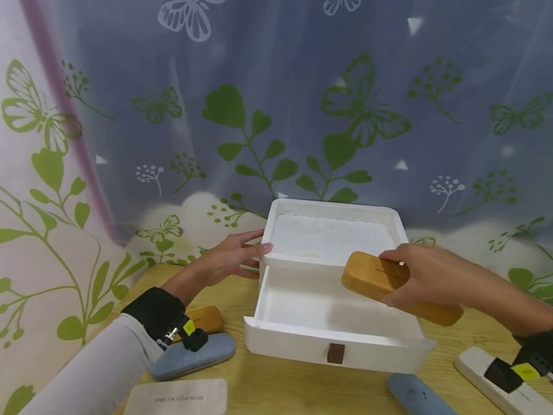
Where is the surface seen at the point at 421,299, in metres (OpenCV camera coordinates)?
(0.171, 0.121, 0.342)

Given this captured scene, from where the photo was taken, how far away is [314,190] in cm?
62.4

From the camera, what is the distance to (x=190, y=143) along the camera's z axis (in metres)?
0.58

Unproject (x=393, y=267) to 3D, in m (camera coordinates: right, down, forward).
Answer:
(0.173, 0.098, 0.428)

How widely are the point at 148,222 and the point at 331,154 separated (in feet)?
1.54

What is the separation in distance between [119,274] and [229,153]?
15.88 inches

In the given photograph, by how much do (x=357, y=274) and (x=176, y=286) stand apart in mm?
253

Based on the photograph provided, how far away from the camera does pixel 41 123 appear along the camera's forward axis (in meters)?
0.49

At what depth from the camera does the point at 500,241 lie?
0.59 meters

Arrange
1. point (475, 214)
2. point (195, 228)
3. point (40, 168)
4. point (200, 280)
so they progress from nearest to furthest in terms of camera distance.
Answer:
point (200, 280), point (40, 168), point (475, 214), point (195, 228)

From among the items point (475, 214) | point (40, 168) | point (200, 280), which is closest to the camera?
point (200, 280)

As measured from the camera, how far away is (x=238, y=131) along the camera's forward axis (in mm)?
539

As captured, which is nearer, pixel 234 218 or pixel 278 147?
pixel 278 147

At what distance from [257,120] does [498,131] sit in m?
0.40

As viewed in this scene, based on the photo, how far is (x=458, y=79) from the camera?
446 mm

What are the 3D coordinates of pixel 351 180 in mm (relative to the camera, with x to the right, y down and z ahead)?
(155, -61, 599)

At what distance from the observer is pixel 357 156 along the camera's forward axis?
56.6 cm

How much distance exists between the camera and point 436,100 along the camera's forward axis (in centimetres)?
47.2

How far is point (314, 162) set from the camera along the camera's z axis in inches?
23.03

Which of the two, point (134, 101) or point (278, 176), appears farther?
point (278, 176)

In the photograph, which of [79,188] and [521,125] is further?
[79,188]

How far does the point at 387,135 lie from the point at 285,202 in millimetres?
257

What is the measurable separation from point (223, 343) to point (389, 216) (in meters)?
0.45
